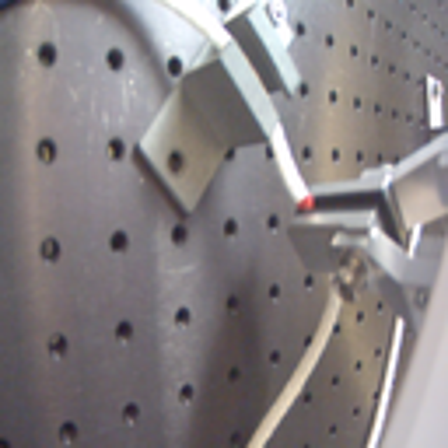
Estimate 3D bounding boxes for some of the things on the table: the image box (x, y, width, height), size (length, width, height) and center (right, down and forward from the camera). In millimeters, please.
gray metal bracket: [140, 42, 140, 172]; [43, 29, 28]; [-4, -27, 129] mm

